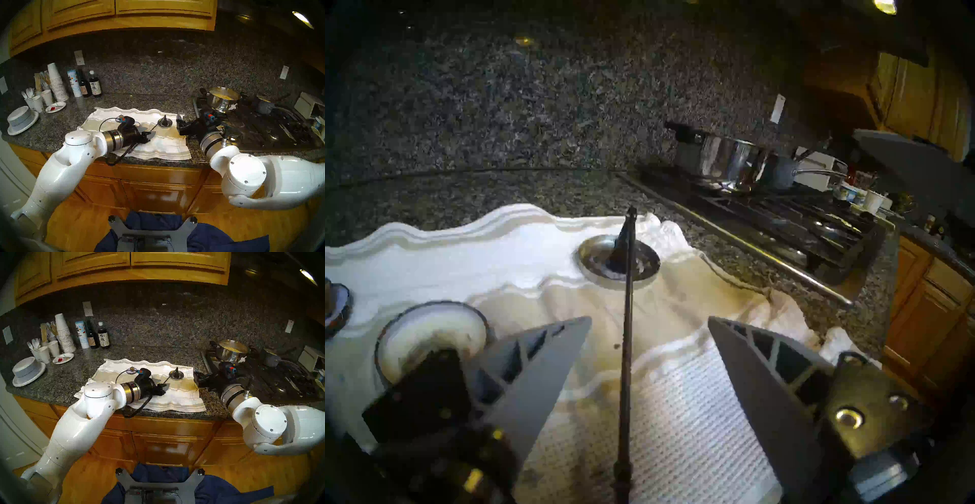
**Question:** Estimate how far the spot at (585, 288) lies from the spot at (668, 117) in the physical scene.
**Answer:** I get 597 mm.

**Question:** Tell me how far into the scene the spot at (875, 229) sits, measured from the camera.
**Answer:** Roughly 663 mm from the viewpoint.

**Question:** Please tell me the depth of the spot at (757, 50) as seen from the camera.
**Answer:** About 704 mm from the camera.

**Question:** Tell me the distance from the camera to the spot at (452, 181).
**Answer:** 369 mm, roughly.

